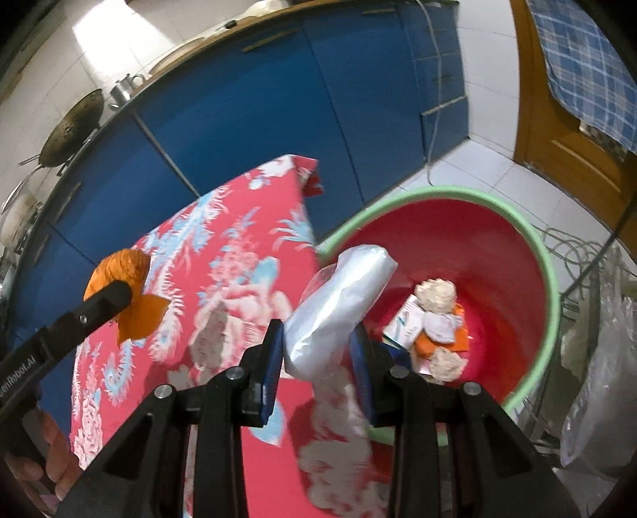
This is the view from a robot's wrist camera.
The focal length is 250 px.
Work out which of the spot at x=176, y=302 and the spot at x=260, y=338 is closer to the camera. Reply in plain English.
The spot at x=260, y=338, it seems.
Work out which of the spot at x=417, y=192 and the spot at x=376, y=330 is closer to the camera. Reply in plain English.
The spot at x=417, y=192, it seems.
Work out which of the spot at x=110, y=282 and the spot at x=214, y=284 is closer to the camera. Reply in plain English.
The spot at x=110, y=282, it seems.
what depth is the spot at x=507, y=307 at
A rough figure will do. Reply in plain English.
Close to 233 millimetres.
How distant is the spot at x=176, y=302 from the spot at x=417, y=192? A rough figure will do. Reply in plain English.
Roughly 298 millimetres in a straight line.
